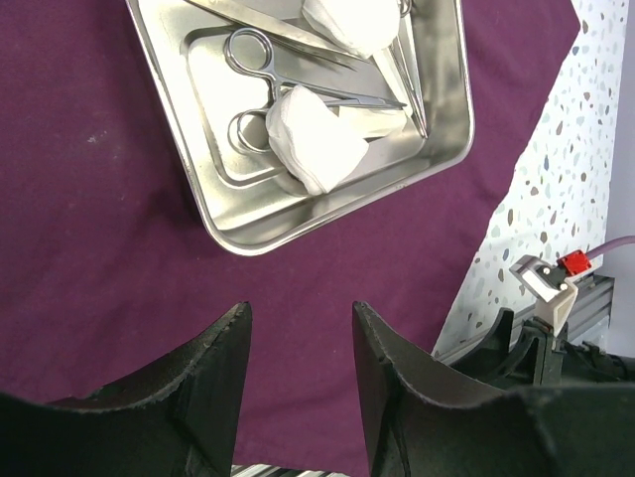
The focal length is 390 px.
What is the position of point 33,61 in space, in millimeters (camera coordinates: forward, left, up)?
(179, 136, 84)

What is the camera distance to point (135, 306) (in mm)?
221

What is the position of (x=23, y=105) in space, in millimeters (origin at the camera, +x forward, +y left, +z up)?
(179, 141, 63)

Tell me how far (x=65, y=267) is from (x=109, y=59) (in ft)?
0.360

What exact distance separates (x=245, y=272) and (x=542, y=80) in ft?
1.396

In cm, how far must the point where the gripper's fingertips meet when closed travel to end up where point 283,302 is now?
13.6

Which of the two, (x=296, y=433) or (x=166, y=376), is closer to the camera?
(x=166, y=376)

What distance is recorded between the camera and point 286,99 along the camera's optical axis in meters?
0.236

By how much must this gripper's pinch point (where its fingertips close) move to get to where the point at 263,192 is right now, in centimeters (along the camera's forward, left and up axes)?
(11.1, 3.2, 5.7)

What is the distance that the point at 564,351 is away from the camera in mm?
322

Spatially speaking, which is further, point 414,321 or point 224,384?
point 414,321

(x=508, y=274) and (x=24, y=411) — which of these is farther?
(x=508, y=274)

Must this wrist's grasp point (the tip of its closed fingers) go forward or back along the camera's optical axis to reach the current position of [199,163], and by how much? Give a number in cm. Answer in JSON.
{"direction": "forward", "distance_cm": 8.3}

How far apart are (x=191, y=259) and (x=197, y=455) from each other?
0.560 feet

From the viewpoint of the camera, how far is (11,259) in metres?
0.184

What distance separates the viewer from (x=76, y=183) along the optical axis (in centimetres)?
19.6

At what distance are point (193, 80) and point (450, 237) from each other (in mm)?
278

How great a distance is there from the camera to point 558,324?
33.2 centimetres

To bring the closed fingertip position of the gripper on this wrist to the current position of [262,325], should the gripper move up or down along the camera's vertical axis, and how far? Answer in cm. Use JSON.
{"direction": "down", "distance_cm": 3.5}

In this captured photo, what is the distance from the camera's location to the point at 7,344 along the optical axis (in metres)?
0.188

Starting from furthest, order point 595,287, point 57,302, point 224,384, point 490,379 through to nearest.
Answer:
point 595,287, point 490,379, point 57,302, point 224,384

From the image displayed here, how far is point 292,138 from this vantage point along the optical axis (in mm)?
234

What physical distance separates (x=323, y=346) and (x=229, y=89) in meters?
0.199

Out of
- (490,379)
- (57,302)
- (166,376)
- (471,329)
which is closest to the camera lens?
(166,376)

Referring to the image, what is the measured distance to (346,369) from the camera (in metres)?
0.328

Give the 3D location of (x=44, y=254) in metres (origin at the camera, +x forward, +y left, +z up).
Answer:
(0.191, 0.140, -0.007)

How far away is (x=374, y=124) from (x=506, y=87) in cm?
20.5
